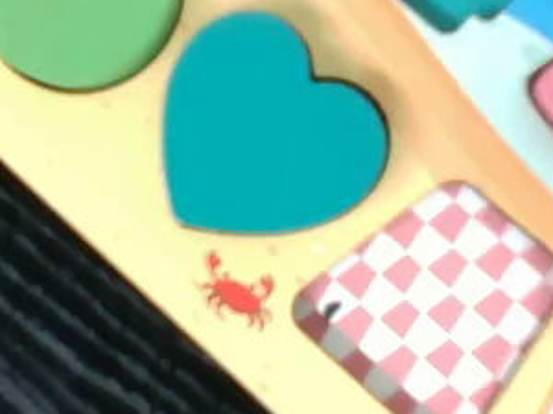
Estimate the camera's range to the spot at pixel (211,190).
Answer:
approximately 16.8 cm
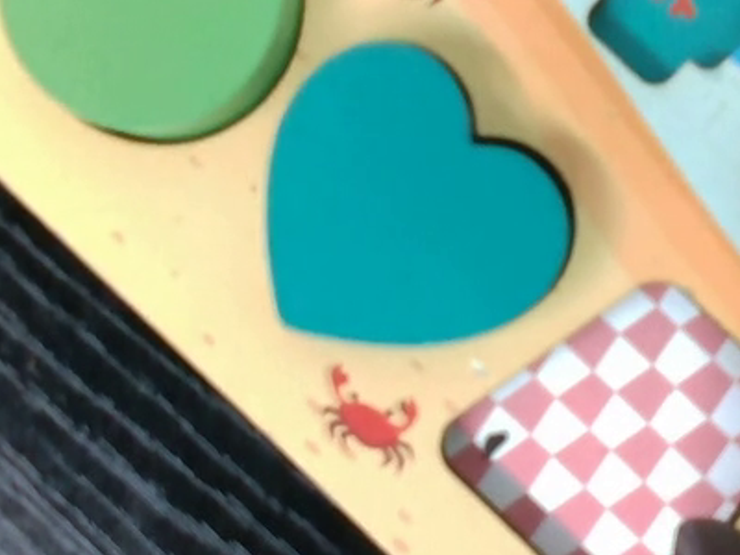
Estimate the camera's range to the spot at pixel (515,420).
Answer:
approximately 13.2 cm
